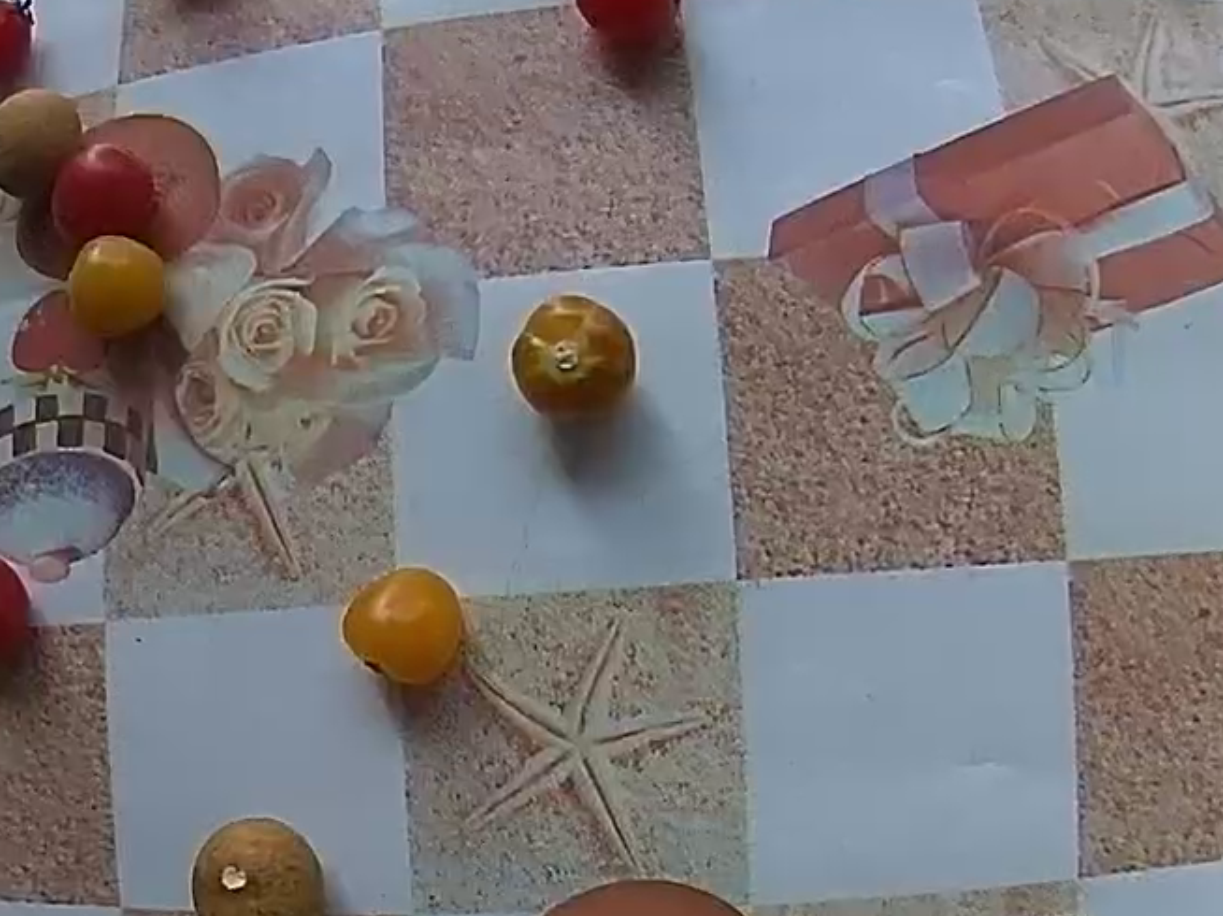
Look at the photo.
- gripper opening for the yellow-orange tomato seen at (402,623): 2.2 centimeters
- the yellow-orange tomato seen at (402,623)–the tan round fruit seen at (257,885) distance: 5.5 centimeters
